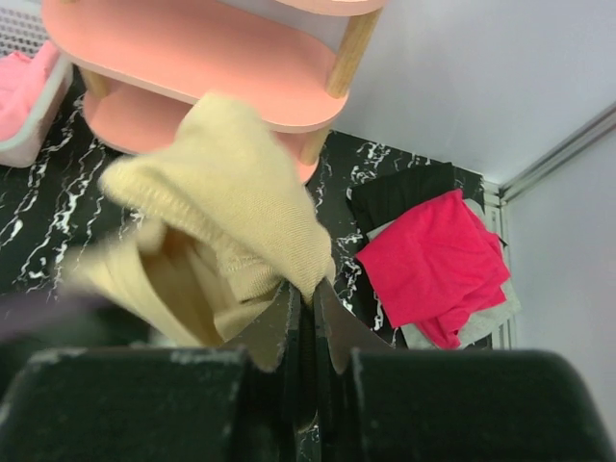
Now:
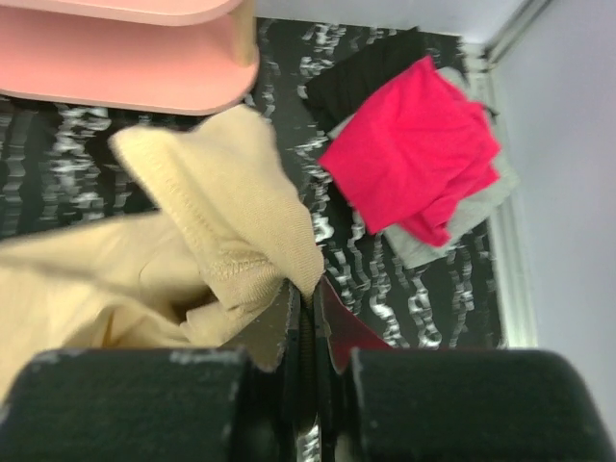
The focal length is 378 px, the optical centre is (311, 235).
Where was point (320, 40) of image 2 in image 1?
[369, 155]
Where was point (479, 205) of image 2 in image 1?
[485, 321]
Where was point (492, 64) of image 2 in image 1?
[504, 202]
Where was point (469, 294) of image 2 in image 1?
hidden
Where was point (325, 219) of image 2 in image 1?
[350, 306]
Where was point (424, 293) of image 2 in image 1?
hidden
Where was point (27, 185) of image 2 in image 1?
[101, 221]
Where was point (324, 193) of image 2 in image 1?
[353, 283]
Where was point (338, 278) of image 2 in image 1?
hidden
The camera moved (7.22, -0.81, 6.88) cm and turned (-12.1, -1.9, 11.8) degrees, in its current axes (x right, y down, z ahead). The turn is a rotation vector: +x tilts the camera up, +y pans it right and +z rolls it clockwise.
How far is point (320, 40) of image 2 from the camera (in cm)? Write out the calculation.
Match in image 1: (369, 155)
Lens distortion: small
With the camera's turn undone = (369, 155) rotated by (12.1, 1.9, -11.8) degrees = (359, 53)
Shift in x = 359 − 320 = 39 px
Pixels from centre = 359 − 311 = 48 px
Depth = (focal length × move right − pixels from centre × move ahead) / shift = (378 × 7.22 − 48 × 6.88) / 39 = (2729.16 − 330.24) / 39 = 2398.92 / 39 = 61.5 cm
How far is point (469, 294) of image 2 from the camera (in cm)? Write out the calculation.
Match in image 1: hidden, so can't triangulate
Depth ≈ 53.9 cm
